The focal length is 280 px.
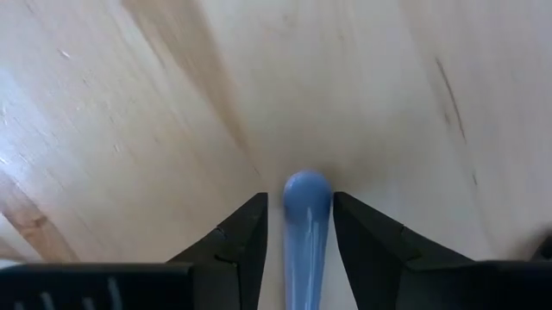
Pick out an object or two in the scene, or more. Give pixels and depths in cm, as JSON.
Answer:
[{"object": "lilac-blue utensil handle", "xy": [307, 226], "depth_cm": 11.3}]

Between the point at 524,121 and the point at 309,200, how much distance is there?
0.286 ft

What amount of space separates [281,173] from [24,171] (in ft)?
0.341

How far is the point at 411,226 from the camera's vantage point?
0.387ft

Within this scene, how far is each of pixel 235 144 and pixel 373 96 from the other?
0.055 m

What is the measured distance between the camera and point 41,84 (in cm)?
10.2

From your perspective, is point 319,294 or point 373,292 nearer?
point 373,292

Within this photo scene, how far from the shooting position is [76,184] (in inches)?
4.46

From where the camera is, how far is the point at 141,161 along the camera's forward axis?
111 mm

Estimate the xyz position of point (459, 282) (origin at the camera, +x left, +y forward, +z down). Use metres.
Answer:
(-0.029, 0.044, 0.020)

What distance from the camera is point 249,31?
0.097 metres

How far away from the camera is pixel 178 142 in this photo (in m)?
0.108

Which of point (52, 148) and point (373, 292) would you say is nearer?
point (373, 292)

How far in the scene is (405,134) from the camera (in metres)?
0.107

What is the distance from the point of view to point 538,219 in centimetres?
11.6

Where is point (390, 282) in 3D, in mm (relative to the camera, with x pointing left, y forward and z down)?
(-26, 65, 29)

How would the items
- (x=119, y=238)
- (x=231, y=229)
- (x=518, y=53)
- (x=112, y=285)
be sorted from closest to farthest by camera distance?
(x=112, y=285), (x=231, y=229), (x=518, y=53), (x=119, y=238)

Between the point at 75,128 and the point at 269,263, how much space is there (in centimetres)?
9.6
